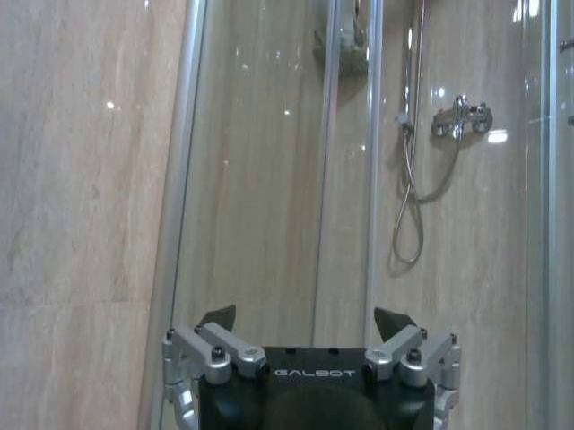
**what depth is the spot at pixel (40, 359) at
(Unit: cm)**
48.3 centimeters

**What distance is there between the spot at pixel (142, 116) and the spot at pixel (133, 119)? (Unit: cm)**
2.0 centimeters

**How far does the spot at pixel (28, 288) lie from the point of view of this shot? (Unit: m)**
0.471 meters

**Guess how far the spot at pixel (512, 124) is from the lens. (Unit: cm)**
103.2 centimeters

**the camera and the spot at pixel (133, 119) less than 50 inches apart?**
yep

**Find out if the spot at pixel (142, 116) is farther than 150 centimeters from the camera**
nope

